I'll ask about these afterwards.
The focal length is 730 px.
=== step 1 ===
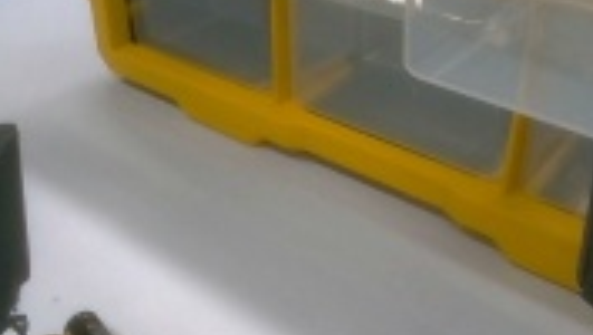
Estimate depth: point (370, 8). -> 0.290 m
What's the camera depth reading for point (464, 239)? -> 0.316 m
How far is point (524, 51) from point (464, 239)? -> 0.164 m
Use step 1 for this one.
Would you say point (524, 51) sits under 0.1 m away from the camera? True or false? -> false
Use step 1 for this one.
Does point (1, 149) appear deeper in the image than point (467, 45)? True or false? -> false
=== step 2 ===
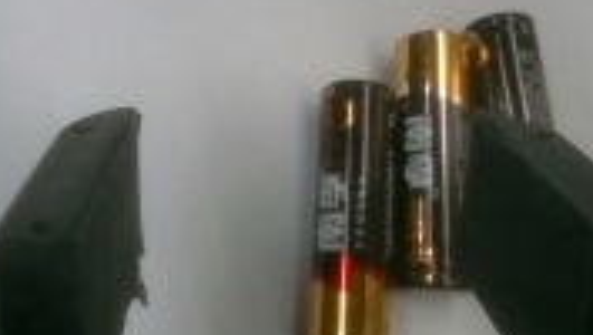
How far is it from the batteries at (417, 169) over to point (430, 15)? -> 0.040 m
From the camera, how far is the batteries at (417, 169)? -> 0.133 m
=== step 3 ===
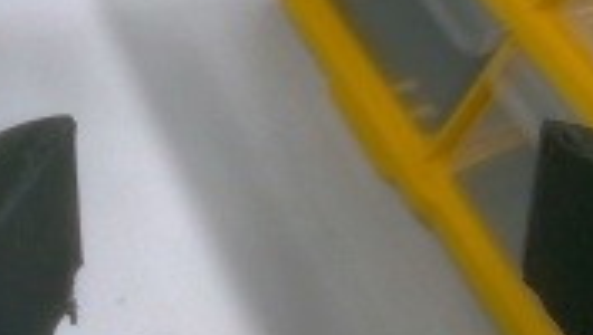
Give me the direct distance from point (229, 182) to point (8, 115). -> 0.103 m
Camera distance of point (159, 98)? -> 0.339 m
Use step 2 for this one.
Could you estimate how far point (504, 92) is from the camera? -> 0.140 m
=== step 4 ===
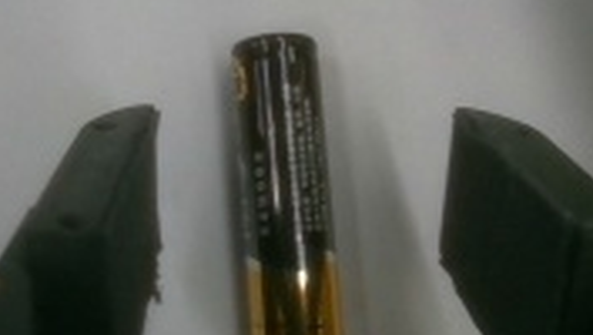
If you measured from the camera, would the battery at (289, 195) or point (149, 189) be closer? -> point (149, 189)
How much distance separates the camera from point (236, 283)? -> 0.122 m
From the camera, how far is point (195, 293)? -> 0.121 m
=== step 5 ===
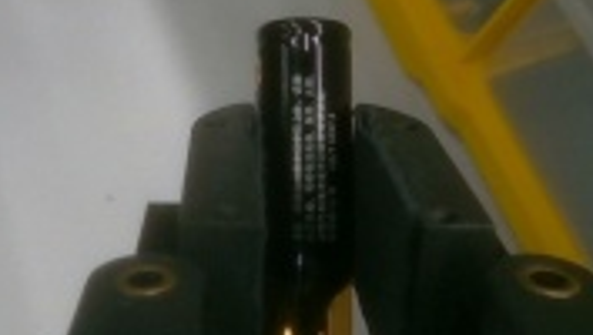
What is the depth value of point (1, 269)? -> 0.239 m
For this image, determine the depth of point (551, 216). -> 0.271 m
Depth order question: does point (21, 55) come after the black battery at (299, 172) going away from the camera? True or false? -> true
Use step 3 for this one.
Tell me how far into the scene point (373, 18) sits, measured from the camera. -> 0.339 m
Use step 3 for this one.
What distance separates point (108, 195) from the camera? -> 0.305 m
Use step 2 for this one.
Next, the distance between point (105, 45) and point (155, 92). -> 0.014 m
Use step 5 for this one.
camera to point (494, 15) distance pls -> 0.264 m
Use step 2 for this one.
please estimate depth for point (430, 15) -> 0.155 m
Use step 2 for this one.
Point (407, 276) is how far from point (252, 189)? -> 0.033 m
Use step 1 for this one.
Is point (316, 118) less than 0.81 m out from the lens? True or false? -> true
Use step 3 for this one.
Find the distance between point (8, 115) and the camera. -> 0.314 m
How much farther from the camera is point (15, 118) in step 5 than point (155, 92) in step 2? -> 0.118 m
